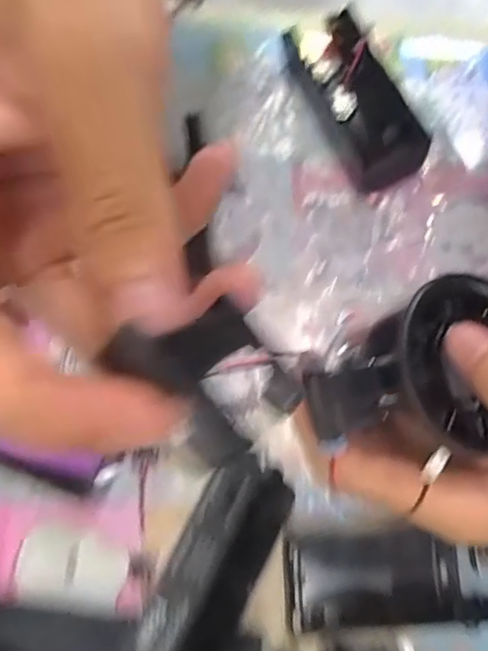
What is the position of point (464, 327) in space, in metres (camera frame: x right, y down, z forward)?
(0.068, 0.002, 0.168)

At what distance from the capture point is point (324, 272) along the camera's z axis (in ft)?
1.064

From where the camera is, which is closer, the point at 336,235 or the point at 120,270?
the point at 120,270

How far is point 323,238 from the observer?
33.1cm

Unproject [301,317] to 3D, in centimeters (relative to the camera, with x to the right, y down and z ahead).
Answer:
(3.4, -0.2, 31.5)

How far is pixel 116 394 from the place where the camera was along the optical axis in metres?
0.095

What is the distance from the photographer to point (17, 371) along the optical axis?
95 millimetres

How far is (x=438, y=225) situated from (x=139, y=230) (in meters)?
0.255

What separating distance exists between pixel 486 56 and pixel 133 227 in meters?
0.349

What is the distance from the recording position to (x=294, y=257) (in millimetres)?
328

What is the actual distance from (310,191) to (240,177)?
42 millimetres

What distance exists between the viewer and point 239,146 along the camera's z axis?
35.6 cm

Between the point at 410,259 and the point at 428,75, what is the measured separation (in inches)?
5.02

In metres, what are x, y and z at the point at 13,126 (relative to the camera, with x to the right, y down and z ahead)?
(-0.043, -0.036, 0.121)

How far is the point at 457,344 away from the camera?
16.7 cm

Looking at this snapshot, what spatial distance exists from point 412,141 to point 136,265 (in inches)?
11.11

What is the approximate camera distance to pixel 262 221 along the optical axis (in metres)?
0.338

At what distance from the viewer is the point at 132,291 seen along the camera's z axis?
113 millimetres

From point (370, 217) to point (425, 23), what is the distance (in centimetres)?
14.8
